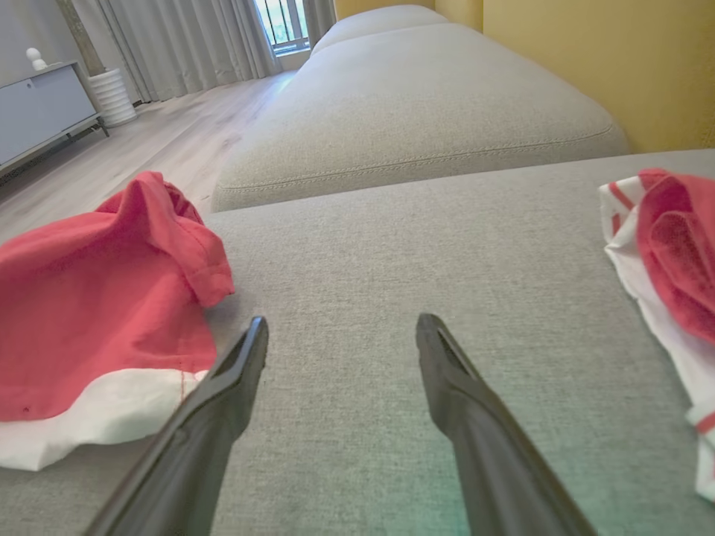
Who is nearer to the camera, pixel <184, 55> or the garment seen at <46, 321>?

When pixel <184, 55> and the garment seen at <46, 321> are compared by distance to the camera, the closer is the garment seen at <46, 321>.

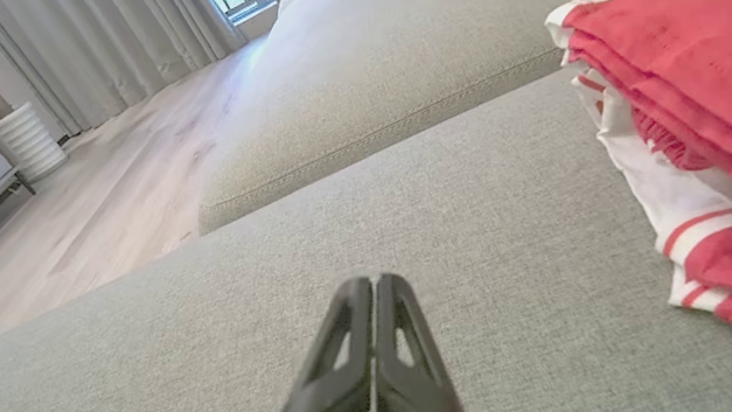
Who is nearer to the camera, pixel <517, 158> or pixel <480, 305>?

When pixel <517, 158> and pixel <480, 305> are compared by distance to the camera, the closer is pixel <480, 305>.

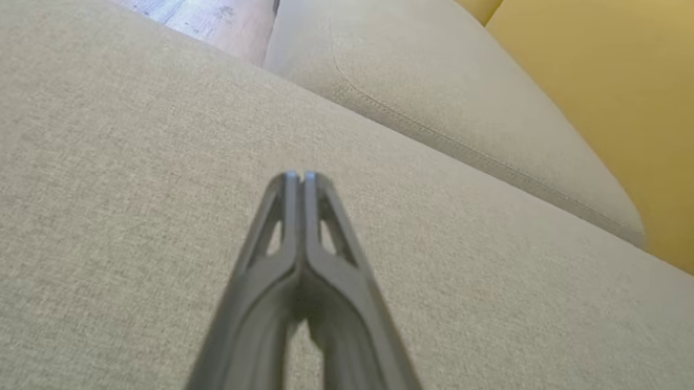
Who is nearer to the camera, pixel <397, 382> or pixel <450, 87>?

When pixel <397, 382> and pixel <450, 87> are compared by distance to the camera, the closer is pixel <397, 382>.

